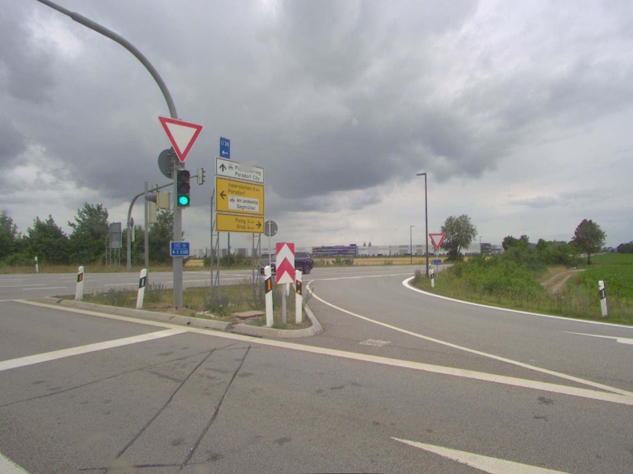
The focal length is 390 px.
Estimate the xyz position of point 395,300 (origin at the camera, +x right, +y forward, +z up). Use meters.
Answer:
(2.80, 13.50, -2.17)

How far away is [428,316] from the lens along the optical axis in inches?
370

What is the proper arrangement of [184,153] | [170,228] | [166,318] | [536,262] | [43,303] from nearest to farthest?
[166,318] < [184,153] < [43,303] < [170,228] < [536,262]

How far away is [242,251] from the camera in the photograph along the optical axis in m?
47.3

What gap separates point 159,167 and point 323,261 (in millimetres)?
48849

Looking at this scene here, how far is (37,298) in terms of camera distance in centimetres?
1276

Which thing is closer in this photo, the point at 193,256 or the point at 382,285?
the point at 193,256

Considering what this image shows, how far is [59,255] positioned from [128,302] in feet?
118

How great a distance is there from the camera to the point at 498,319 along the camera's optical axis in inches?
360

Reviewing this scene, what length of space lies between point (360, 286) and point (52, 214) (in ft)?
118

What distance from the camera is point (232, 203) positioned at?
1300 cm

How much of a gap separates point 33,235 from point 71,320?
39434mm

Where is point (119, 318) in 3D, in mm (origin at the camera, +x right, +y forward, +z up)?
(-4294, 8777, -1729)

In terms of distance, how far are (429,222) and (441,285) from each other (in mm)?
6167

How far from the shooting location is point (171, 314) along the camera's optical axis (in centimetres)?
868

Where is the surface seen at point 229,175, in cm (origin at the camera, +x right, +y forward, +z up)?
(-281, 1297, 193)

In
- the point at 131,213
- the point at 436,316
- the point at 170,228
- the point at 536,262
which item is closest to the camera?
the point at 436,316

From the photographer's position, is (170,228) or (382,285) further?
(170,228)

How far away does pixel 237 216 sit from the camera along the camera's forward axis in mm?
13146

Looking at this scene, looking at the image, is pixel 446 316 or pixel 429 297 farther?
pixel 429 297

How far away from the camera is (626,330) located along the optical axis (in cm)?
790

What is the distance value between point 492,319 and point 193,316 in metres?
6.99

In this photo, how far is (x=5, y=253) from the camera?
39.0 metres
